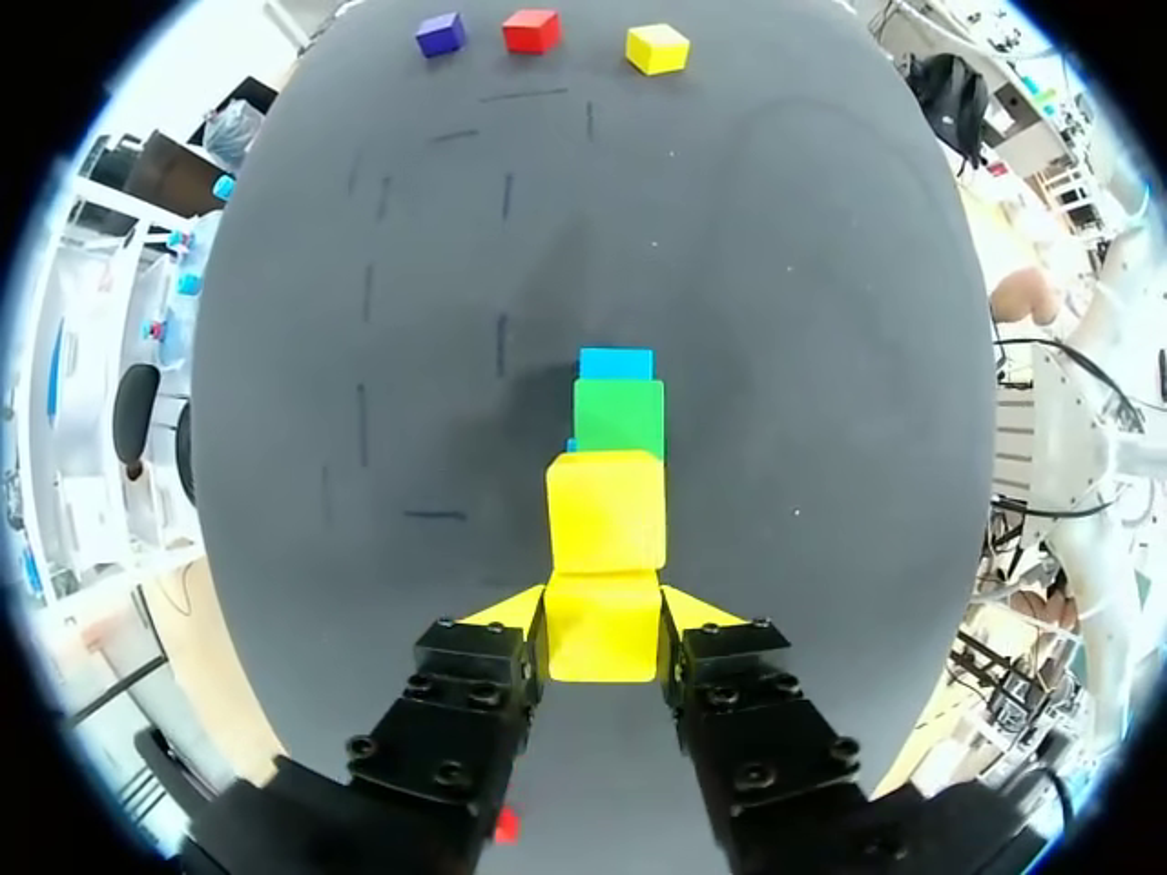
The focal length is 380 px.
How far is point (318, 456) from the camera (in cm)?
18.5
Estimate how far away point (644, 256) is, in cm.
18.1
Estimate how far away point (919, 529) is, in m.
0.19
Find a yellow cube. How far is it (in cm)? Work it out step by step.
Location: (606, 493)
Endpoints: (549, 512), (664, 512)
Apparent span = 664 − 549 = 115 px
Physical span ≈ 3.0 cm
Depth = focal length × physical span ÷ apparent span = 380 × 3.0 ÷ 115 = 9.9 cm
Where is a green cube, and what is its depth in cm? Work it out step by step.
Location: (617, 411)
Endpoints: (575, 419), (664, 419)
Apparent span = 664 − 575 = 89 px
Physical span ≈ 3.0 cm
Depth = focal length × physical span ÷ apparent span = 380 × 3.0 ÷ 89 = 12.8 cm
